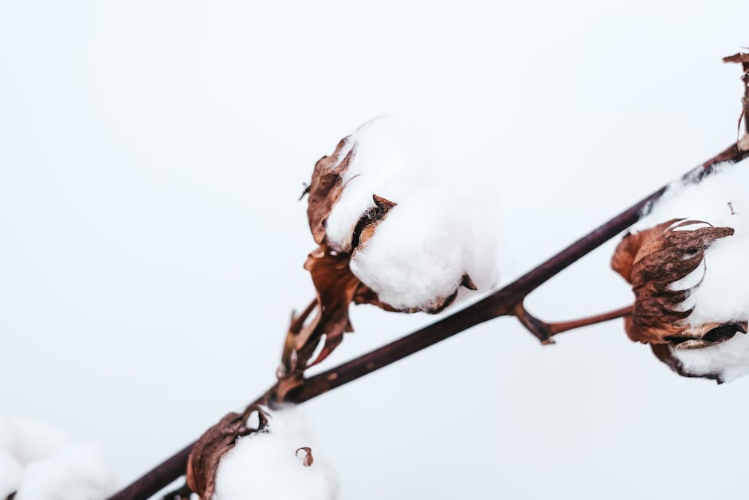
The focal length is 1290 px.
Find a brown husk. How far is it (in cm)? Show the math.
Location: (659, 274)
Edges: (648, 343), (676, 218)
Span in pixels = √((676 - 648)² + (343 - 218)²) = 128 px
Actual span ≈ 3.7 cm
Distance = focal length × actual span / span in pixels = 1290 × 3.7 / 128 = 37.3 cm
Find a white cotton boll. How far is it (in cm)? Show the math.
Location: (425, 252)
Edges: (351, 271), (492, 233)
Span in pixels = √((492 - 351)² + (271 - 233)²) = 146 px
Actual span ≈ 4.3 cm
Distance = focal length × actual span / span in pixels = 1290 × 4.3 / 146 = 38.0 cm
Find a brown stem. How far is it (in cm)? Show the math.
Location: (562, 326)
Edges: (523, 324), (631, 313)
Span in pixels = √((631 - 523)² + (324 - 313)²) = 109 px
Actual span ≈ 3.4 cm
Distance = focal length × actual span / span in pixels = 1290 × 3.4 / 109 = 40.2 cm
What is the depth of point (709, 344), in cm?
37.4
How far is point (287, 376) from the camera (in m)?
0.412
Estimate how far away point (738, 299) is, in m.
0.370
